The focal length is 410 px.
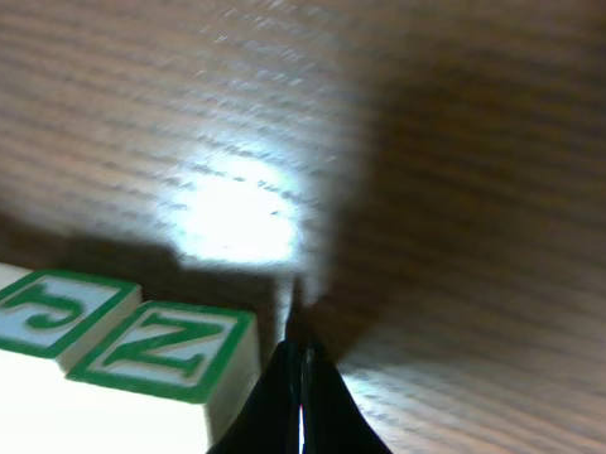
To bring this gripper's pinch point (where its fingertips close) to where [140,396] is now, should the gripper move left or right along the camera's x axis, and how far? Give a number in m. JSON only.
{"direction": "left", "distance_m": 0.027}

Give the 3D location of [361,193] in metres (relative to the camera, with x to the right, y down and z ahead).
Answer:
(0.011, -0.006, 0.079)

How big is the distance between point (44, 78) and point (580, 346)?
122 millimetres

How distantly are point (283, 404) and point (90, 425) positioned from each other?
0.04 meters

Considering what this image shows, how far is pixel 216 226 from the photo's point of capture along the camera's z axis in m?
0.09

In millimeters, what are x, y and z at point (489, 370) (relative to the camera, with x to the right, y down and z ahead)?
(39, 30, 87)

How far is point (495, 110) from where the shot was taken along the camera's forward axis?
70 mm

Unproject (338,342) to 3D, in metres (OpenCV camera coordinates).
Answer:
(0.008, 0.026, 0.092)

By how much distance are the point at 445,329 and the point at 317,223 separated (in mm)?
35

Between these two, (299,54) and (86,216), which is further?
(86,216)

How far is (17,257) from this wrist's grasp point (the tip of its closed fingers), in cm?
7.6

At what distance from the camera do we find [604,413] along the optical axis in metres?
0.09

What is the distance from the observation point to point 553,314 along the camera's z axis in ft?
0.26

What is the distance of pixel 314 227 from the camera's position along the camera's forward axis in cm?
8.4

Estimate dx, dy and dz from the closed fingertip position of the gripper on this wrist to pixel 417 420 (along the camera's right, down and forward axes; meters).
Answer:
(0.029, 0.010, 0.000)

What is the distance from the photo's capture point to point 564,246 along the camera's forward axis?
0.246 ft

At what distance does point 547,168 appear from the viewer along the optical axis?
7.1 centimetres

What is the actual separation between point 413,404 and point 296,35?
8.2 cm

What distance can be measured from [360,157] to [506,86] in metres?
0.03

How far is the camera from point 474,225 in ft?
0.25

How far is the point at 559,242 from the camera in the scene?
0.247ft
